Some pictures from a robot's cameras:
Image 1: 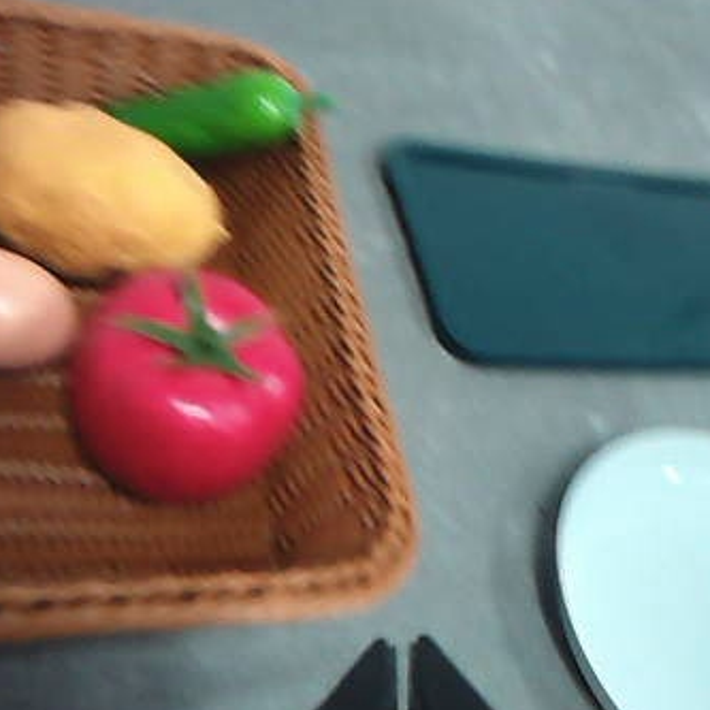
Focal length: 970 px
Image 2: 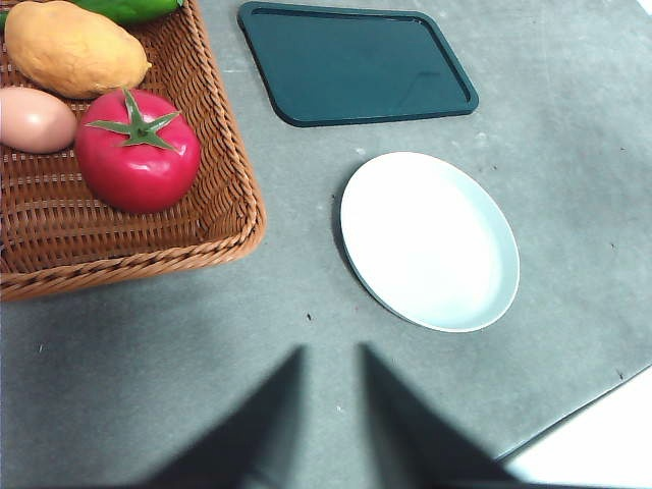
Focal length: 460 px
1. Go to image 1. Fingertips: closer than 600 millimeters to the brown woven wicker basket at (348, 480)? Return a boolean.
True
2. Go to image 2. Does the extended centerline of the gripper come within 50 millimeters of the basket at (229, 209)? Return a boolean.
False
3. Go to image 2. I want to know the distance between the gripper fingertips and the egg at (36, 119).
297 millimeters.
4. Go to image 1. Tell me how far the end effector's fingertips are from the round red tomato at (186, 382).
About 205 millimeters from the round red tomato at (186, 382).
